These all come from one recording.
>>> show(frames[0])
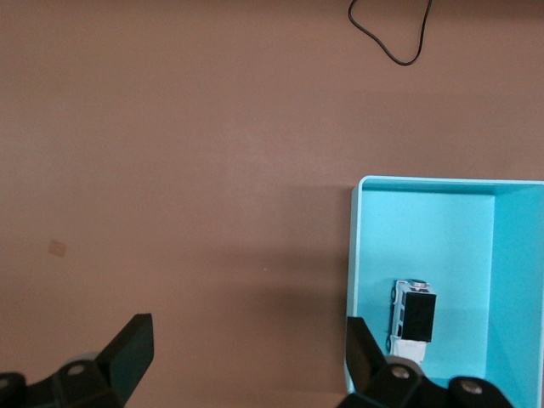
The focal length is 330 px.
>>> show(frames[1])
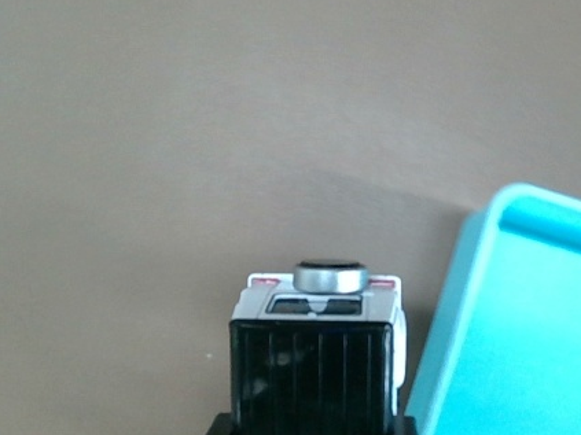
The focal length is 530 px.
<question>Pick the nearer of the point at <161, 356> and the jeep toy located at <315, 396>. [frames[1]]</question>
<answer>the jeep toy located at <315, 396></answer>
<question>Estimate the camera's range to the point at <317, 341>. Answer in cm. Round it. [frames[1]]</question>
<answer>13 cm</answer>
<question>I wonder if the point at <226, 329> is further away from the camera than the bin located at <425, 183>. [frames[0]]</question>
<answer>yes</answer>
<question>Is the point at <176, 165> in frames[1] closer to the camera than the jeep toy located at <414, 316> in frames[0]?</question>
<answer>yes</answer>
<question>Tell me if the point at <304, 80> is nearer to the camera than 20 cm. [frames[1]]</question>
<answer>no</answer>
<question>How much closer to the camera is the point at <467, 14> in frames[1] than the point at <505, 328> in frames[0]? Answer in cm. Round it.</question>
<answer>15 cm</answer>
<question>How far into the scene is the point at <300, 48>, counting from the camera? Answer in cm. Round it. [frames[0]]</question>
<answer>52 cm</answer>
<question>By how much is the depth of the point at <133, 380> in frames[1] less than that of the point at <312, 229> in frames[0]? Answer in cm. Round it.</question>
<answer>17 cm</answer>
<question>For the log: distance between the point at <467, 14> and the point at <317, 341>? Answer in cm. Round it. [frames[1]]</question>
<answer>27 cm</answer>
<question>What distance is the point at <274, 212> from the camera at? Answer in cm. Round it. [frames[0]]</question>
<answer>53 cm</answer>
